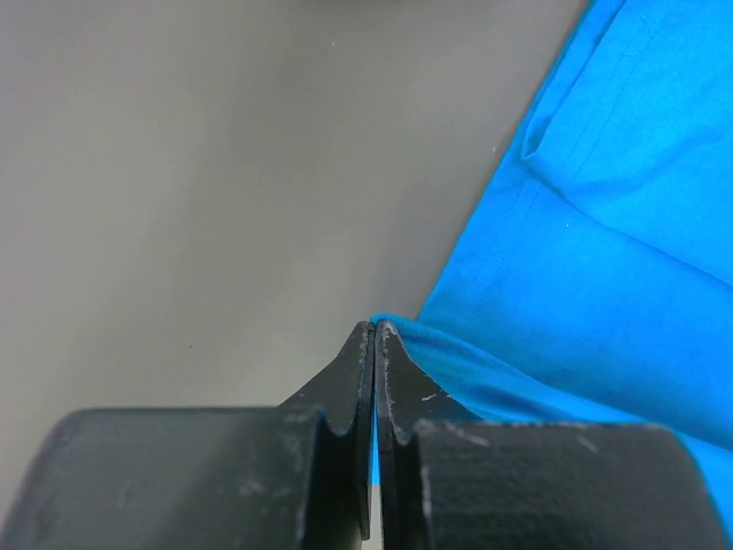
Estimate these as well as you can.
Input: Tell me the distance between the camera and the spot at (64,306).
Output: Around 20.2 centimetres
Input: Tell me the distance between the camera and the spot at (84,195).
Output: Around 20.3 centimetres
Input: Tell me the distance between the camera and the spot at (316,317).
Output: Around 19.3 centimetres
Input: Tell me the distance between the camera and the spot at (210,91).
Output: Around 20.0 centimetres
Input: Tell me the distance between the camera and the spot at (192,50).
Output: Around 20.1 centimetres
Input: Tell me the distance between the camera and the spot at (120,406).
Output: Around 19.8 centimetres
